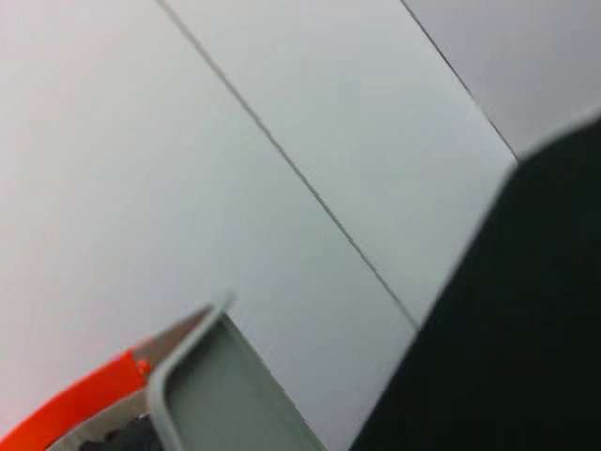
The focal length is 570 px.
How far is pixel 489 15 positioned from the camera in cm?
77.8

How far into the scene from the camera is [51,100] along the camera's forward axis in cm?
46.1

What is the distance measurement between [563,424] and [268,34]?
18.55 inches

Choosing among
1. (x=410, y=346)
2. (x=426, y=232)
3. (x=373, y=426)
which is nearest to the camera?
(x=373, y=426)

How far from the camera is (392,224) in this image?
62.4 centimetres

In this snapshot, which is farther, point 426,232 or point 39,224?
point 426,232

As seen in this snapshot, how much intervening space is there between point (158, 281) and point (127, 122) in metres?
0.141

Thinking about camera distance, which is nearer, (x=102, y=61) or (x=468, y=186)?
(x=102, y=61)

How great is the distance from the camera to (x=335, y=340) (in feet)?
1.711

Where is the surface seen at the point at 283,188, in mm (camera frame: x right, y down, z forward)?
(-11, -38, 551)

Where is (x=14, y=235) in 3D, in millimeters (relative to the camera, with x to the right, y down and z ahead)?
(-199, 5, 410)

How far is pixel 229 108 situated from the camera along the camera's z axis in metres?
0.550

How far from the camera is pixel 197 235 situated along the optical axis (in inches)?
18.91

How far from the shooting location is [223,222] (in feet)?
1.637

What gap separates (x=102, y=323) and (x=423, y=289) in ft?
1.113

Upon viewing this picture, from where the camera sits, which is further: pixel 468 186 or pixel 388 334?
pixel 468 186

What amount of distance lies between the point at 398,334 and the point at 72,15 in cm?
41.8

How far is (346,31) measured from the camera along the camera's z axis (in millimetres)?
706

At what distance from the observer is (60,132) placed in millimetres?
453

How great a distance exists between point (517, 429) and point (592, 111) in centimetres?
57.3

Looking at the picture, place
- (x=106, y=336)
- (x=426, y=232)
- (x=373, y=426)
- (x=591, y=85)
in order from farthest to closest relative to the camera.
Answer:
(x=591, y=85) > (x=426, y=232) > (x=373, y=426) > (x=106, y=336)

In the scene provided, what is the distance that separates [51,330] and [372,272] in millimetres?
307

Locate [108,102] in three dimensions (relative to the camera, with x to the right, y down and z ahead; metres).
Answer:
(-0.156, -0.105, 0.483)
